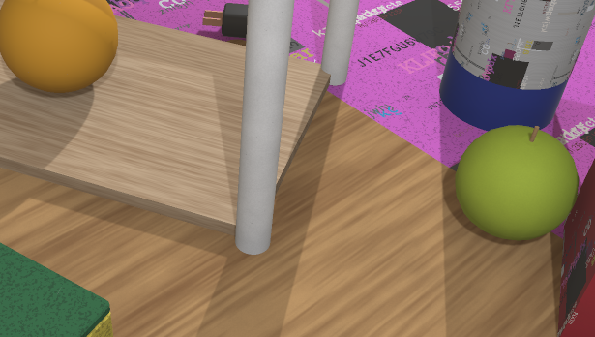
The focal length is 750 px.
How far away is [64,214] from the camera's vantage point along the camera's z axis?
0.454 metres

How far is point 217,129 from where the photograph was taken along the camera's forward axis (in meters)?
0.515

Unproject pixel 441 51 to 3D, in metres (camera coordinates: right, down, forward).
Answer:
(0.120, -0.098, 0.639)

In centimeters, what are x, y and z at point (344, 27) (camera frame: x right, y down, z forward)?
(3.4, -10.3, 55.2)

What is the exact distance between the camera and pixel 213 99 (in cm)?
54.1

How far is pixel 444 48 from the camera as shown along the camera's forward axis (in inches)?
25.32

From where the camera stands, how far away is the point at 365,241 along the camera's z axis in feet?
1.514

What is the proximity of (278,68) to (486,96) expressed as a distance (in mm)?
233

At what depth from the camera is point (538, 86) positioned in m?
0.533

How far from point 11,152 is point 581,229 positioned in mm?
352

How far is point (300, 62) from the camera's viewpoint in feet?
1.928

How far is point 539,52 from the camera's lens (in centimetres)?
51.4

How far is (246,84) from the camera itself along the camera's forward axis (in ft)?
1.219

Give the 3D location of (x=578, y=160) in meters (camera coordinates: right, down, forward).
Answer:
(0.198, -0.006, 0.544)
